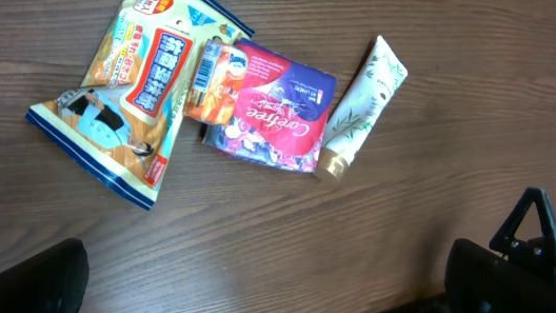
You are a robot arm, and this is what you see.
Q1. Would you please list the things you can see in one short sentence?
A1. There is a large snack packet, a small orange packet, a pink and purple Carefree packet, a white tube with a gold cap, and black gripper parts at the edges.

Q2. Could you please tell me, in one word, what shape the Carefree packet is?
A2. Rectangular

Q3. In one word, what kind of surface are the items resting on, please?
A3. Wood

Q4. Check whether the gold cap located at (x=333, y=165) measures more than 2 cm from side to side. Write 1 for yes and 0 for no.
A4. 1

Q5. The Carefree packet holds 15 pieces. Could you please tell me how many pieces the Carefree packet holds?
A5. The Carefree packet holds 15 pieces.

